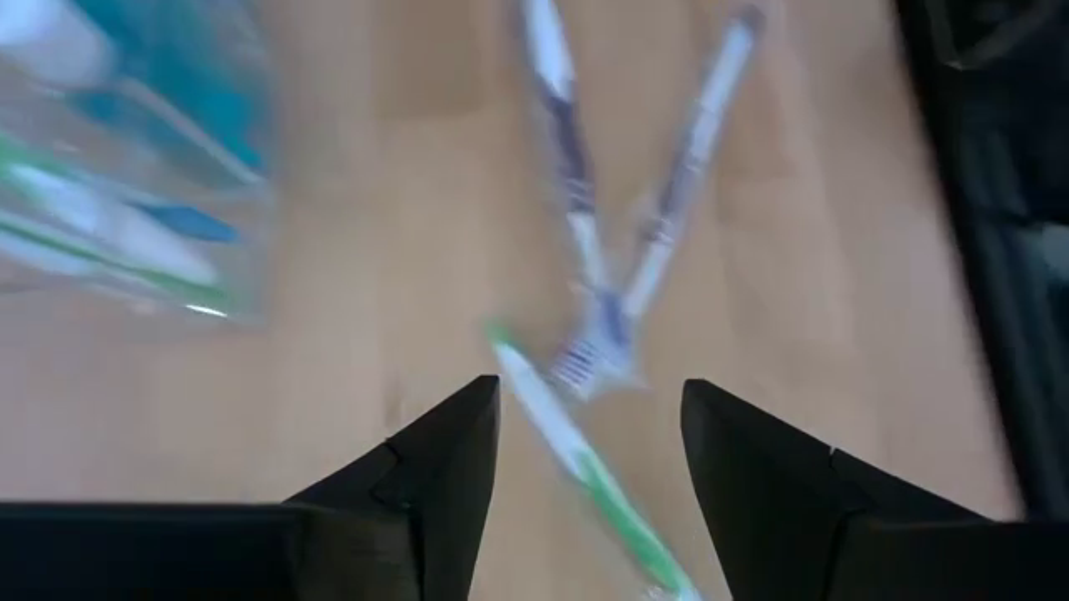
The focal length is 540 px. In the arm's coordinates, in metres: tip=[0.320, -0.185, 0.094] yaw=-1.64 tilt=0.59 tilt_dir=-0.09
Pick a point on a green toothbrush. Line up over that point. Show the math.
Green toothbrush: pixel (575, 454)
Going straight down, the gripper lands at: (562, 418)
Offset right in the image: about 0.005 m
Offset up in the image: about -0.014 m
Image right, in the arm's axes = (cos(yaw), sin(yaw)) = (cos(-1.64), sin(-1.64)) = (-0.069, -0.998)
Image up, in the arm's axes = (-sin(yaw), cos(yaw)) = (0.998, -0.069)
Move = offset right * image right + offset up * image up = 0.005 * (-0.069, -0.998) + (-0.014) * (0.998, -0.069) = (-0.014, -0.004) m
New position = tip + move = (0.320, -0.185) + (-0.014, -0.004) = (0.306, -0.189) m
Distance to move = sqrt((-0.014)^2 + (-0.004)^2) = 0.015 m
Lined up already (within 0.02 m)? 0.015 < 0.02, so yes
